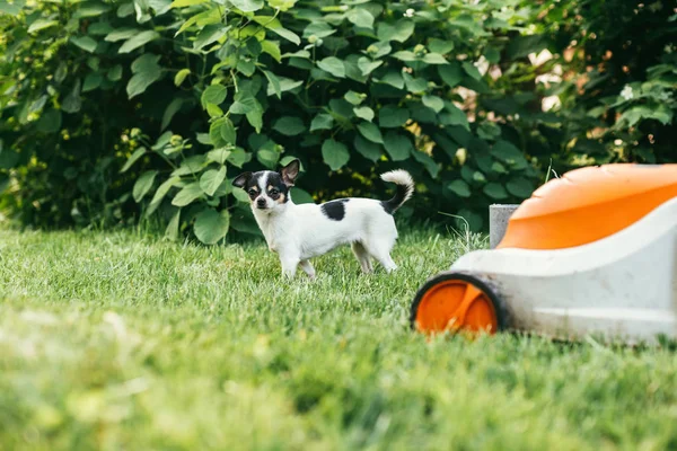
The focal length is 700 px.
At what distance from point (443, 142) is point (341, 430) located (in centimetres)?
343

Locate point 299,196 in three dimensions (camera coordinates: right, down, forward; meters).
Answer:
(-0.23, -0.17, 4.12)

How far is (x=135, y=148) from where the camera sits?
16.5 ft

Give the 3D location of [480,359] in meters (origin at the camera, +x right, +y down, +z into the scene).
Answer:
(0.35, 0.33, 1.73)

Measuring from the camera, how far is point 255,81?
3.91 metres

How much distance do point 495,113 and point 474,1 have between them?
2.54 feet

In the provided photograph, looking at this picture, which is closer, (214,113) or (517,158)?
(214,113)

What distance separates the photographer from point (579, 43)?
200 inches

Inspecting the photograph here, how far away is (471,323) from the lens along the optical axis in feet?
6.48

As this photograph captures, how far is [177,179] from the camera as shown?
4012 mm

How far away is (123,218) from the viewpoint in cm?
491

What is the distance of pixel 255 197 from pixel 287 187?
19 centimetres

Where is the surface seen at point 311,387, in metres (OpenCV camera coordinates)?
(-0.06, 0.34, 1.48)

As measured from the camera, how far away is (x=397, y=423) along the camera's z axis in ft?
4.37

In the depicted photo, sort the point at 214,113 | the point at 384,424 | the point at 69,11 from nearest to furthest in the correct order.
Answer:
the point at 384,424, the point at 214,113, the point at 69,11

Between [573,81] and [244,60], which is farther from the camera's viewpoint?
[573,81]

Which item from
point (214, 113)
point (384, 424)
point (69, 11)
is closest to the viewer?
point (384, 424)

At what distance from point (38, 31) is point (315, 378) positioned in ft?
13.0

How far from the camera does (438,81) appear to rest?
4645mm

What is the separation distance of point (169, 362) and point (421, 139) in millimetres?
3583

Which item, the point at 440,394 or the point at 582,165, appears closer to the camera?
the point at 440,394

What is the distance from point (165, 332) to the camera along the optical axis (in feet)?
5.60

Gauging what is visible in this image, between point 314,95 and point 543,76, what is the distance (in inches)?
92.1
